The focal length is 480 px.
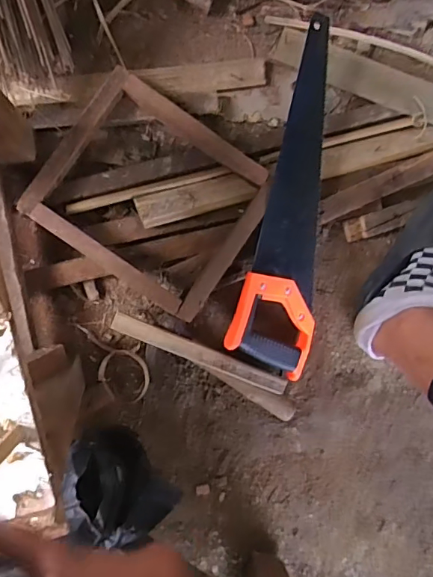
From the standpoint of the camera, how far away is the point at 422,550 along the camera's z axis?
2.316ft

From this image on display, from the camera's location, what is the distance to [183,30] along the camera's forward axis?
61.4 centimetres

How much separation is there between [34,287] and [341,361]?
421mm

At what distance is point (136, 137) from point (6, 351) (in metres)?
0.377

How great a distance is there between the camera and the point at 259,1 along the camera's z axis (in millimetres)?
615

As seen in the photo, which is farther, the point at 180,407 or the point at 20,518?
the point at 180,407

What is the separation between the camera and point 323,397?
2.191 feet

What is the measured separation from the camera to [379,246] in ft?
2.184

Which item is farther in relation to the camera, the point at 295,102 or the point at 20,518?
the point at 295,102

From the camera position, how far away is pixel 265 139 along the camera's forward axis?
61.7 cm

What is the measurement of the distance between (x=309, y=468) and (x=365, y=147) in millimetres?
443

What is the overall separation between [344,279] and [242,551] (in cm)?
40.1

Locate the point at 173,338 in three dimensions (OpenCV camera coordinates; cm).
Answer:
(-5.4, 6.2, 59.9)

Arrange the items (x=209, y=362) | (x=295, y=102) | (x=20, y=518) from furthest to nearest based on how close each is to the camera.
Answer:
1. (x=209, y=362)
2. (x=295, y=102)
3. (x=20, y=518)

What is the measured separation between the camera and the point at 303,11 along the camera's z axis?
0.620 meters

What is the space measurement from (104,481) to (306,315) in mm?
314

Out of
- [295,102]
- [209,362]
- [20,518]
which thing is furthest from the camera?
[209,362]

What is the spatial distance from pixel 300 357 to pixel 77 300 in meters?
0.299

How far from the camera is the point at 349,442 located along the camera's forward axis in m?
0.681

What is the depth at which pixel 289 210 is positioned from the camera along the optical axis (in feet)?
1.915

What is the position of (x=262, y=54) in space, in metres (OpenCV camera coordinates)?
(0.060, -0.308, 0.626)

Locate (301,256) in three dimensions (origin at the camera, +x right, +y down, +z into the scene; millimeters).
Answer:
(107, -40, 611)
